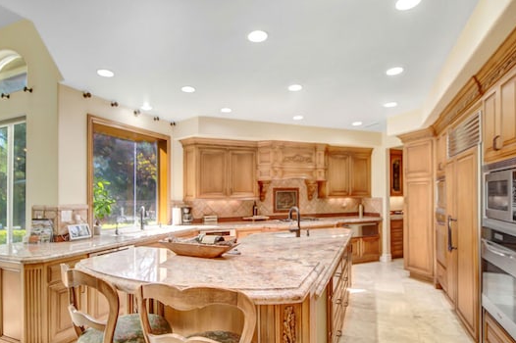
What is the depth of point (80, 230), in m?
3.373
